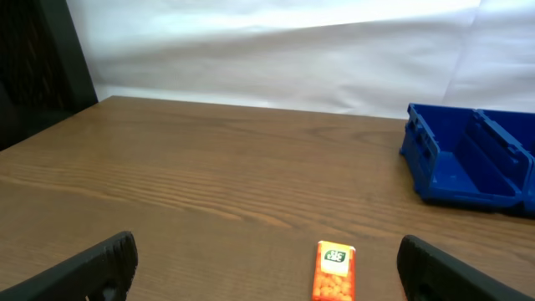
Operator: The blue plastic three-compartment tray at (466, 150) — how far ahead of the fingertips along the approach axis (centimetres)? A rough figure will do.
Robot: 32 cm
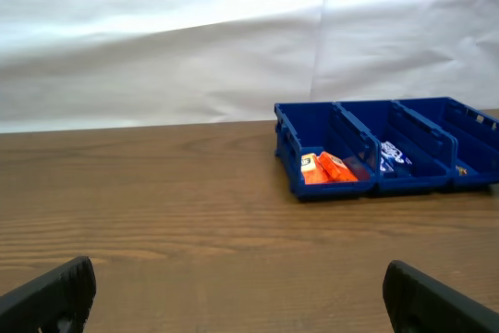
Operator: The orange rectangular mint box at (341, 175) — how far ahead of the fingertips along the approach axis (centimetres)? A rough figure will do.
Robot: 28 cm
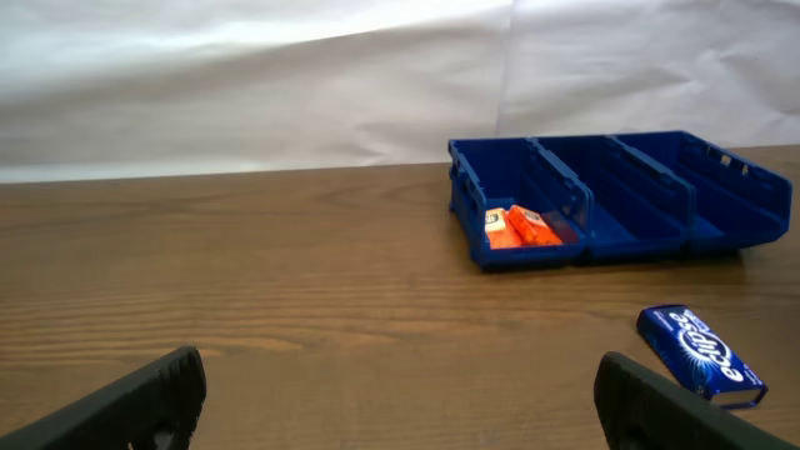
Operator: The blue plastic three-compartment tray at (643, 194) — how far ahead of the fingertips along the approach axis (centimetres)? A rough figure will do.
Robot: 33 cm
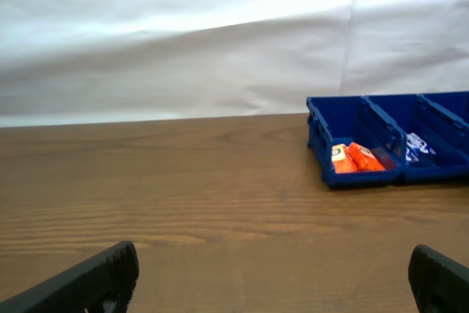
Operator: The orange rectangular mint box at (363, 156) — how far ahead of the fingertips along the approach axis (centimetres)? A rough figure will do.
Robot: 29 cm
